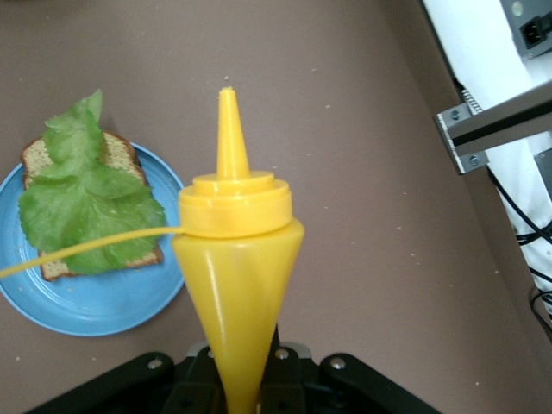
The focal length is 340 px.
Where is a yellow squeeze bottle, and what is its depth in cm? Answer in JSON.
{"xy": [238, 241], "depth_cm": 10.0}
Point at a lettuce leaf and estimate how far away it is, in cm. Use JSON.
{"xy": [81, 200], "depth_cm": 31.0}
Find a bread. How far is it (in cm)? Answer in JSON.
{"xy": [119, 154], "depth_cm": 32.0}
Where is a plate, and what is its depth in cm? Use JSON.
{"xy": [109, 302], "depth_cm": 34.7}
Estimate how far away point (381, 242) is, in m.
0.40
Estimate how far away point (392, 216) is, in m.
0.40
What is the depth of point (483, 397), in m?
0.40
